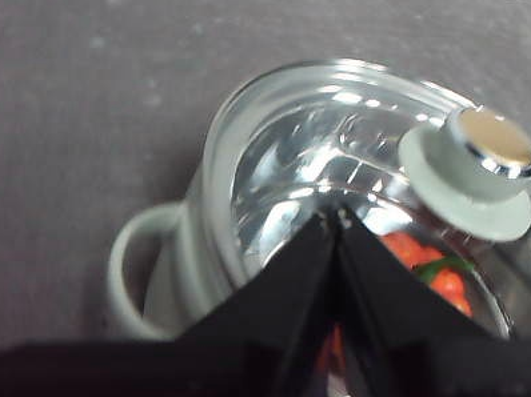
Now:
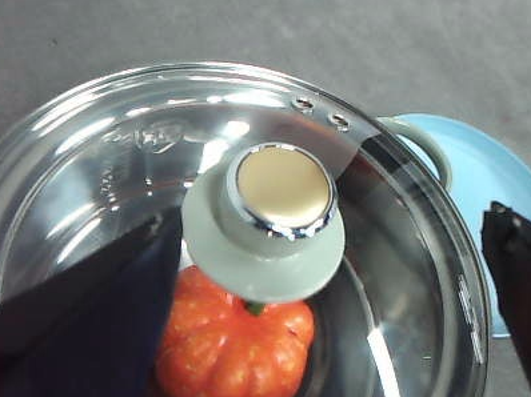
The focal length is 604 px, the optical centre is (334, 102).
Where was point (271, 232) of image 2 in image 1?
[479, 166]
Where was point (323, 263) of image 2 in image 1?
[508, 220]
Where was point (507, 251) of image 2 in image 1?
on the gripper
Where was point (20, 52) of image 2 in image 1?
[246, 73]
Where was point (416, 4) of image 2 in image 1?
out of view
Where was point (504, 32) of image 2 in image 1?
out of view
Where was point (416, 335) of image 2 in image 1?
out of view
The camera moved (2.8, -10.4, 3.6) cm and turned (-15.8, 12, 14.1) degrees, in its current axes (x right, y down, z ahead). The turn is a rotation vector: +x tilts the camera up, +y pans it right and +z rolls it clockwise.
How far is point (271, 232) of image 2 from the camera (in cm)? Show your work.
Same point in image 1: (479, 166)
Lens distortion: small
Corrected for the turn = (479, 166) rotated by (15.8, -12, -14.1) degrees = (342, -22)
Parallax in y = -22 - 232 = -254 px
Pixels from centre = -22 - 102 = -124 px
Depth = (focal length * move down - pixels from centre * move ahead) / parallax = (604 * (-10.4) - (-124) * 3.6) / (-254) = (-6281.6 - (-446.4)) / (-254) = -5835.2 / (-254) = 23.0 cm
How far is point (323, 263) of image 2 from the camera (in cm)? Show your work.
Same point in image 1: (508, 220)
Lens distortion: small
Corrected for the turn = (508, 220) rotated by (15.8, -12, -14.1) degrees = (379, 23)
Parallax in y = 23 - 263 = -240 px
Pixels from centre = 23 - 102 = -79 px
Depth = (focal length * move down - pixels from centre * move ahead) / parallax = (604 * (-10.4) - (-79) * 3.6) / (-240) = (-6281.6 - (-284.4)) / (-240) = -5997.2 / (-240) = 25.0 cm
